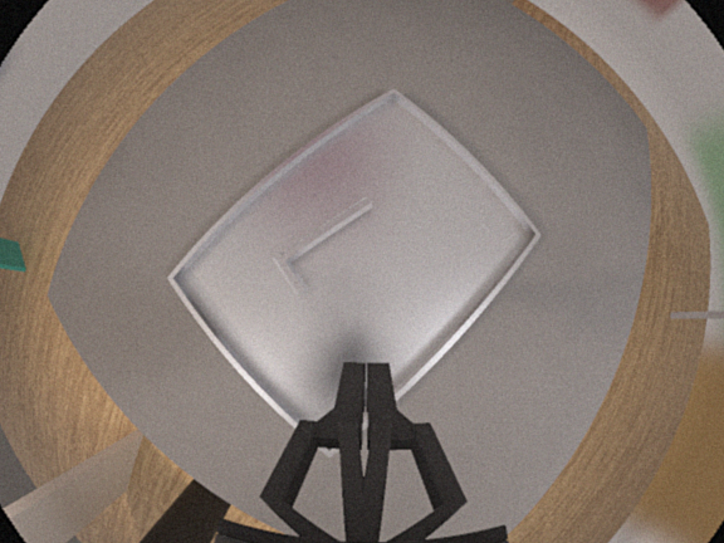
Question: From the jaws, how far left or right is the tray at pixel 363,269 (cm)? Just the number. Positive means right.
Answer: -0.3

Question: Of the spot at pixel 492,250 and the hex key, which do my fingertips lie closer to?
Answer: hex key

Question: Side offset from my fingertips to the spot at pixel 298,33 (cm)? Just the number. Count right as positive.
Answer: -8.3

